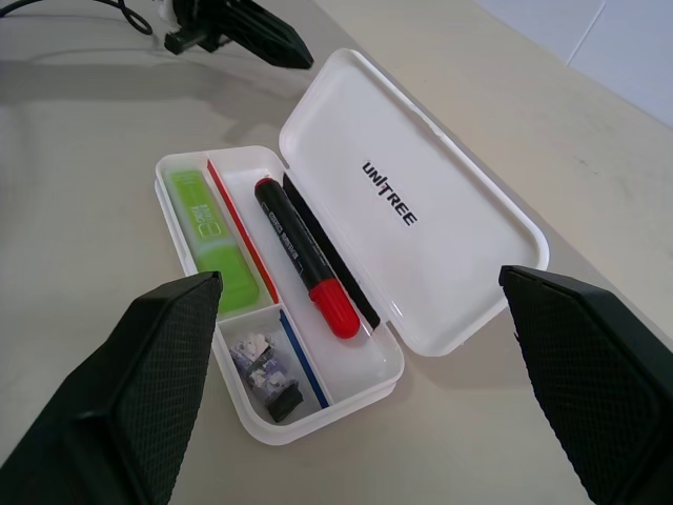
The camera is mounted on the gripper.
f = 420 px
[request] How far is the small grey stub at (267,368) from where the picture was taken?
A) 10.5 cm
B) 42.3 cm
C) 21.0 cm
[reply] C
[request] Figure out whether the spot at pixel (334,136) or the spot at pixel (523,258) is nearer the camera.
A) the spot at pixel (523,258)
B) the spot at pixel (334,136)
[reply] A
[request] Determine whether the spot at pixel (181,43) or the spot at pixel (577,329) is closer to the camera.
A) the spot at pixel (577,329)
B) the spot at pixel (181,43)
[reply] A
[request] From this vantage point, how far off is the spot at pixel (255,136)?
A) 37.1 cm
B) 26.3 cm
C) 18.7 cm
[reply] A
